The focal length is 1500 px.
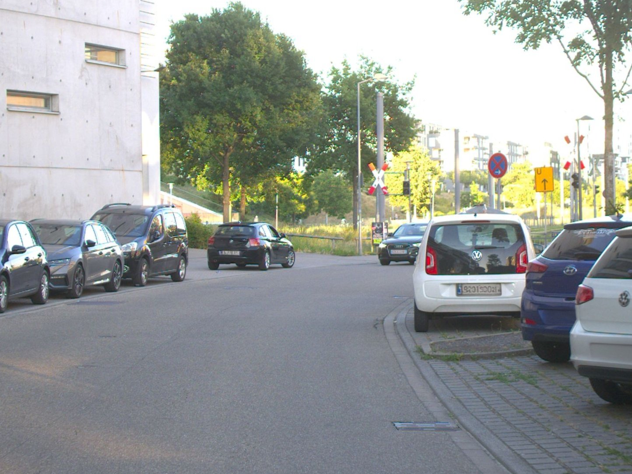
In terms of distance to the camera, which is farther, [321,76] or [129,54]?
[321,76]

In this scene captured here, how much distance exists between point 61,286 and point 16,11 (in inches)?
566

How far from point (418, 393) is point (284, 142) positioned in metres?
53.9

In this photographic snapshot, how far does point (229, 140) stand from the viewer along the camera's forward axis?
215 ft

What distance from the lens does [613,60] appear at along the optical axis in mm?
17218

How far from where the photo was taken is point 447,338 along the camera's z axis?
18.6m

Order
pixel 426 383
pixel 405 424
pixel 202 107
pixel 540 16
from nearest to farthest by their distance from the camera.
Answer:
1. pixel 405 424
2. pixel 426 383
3. pixel 540 16
4. pixel 202 107

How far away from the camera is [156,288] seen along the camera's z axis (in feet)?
106

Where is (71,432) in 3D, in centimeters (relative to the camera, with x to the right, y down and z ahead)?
(-177, 140, 1081)

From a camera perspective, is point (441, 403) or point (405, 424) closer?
point (405, 424)

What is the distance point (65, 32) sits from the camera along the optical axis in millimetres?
40051

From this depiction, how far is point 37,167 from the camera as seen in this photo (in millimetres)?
39002

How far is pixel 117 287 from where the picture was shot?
31.9m

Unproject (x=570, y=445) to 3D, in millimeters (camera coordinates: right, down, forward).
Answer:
(1735, 1410, 10267)

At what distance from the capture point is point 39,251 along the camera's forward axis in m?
24.3

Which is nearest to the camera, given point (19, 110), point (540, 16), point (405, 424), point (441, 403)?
point (405, 424)

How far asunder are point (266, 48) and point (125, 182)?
24.6m

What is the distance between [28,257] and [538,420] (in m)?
14.1

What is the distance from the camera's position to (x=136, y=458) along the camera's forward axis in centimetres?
960

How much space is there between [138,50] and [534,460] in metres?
34.9

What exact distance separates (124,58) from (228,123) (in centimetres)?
2286

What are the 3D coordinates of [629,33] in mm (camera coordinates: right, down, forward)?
(3534, -2278, 16994)

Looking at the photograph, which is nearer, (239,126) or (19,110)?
(19,110)
